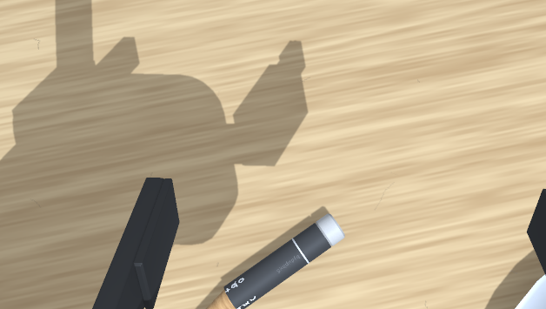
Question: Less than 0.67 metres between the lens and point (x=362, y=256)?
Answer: Yep

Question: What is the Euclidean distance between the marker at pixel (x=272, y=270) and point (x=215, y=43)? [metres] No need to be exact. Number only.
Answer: 0.13

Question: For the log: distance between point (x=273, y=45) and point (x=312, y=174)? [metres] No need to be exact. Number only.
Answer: 0.08

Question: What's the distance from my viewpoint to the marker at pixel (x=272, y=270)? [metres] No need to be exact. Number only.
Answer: 0.27

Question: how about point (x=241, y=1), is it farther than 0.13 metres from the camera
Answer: Yep

